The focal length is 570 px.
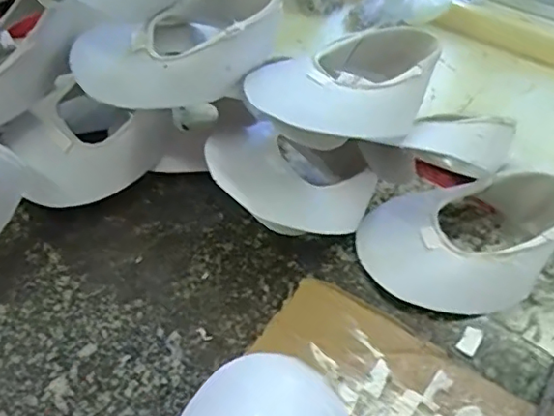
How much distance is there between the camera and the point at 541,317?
1.454ft

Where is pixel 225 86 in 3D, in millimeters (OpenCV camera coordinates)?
(-40, -94, 435)

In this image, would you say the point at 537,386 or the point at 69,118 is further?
the point at 69,118

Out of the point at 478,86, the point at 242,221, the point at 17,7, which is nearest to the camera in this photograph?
the point at 242,221

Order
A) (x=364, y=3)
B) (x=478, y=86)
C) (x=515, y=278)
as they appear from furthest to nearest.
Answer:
(x=364, y=3)
(x=478, y=86)
(x=515, y=278)

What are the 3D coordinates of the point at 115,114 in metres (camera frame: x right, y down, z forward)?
(-0.166, -0.096, 0.569)

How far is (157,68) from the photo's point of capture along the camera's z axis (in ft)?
1.395

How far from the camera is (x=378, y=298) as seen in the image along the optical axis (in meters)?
0.428

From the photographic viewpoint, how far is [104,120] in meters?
0.570

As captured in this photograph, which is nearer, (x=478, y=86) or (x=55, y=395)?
(x=55, y=395)

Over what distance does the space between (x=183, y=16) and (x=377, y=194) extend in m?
0.238

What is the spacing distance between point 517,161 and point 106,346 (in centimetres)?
38.1

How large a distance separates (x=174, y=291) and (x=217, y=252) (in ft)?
0.153

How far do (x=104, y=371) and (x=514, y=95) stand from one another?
0.486 metres

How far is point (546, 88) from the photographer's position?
616mm

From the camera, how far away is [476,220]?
511mm

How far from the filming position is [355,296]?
1.396ft

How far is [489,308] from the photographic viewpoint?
1.391 feet

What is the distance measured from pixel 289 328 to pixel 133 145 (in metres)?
0.210

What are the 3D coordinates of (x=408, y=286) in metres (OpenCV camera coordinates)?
(0.097, 0.058, 0.428)

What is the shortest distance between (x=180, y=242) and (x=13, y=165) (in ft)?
0.483

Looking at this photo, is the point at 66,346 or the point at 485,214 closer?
the point at 66,346

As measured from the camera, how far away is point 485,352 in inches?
15.67
